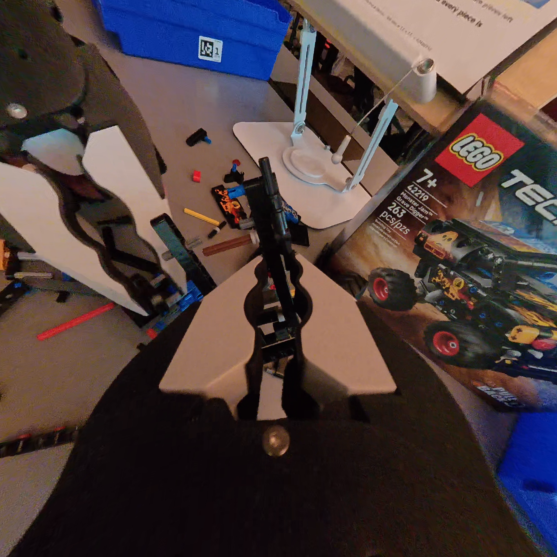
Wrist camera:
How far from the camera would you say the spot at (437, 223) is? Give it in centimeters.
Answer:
18 cm
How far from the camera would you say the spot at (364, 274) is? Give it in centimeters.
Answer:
24 cm
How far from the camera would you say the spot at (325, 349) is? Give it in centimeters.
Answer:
7 cm
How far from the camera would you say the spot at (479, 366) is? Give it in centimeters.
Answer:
24 cm
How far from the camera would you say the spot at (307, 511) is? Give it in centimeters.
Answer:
4 cm
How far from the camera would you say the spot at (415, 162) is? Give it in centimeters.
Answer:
17 cm
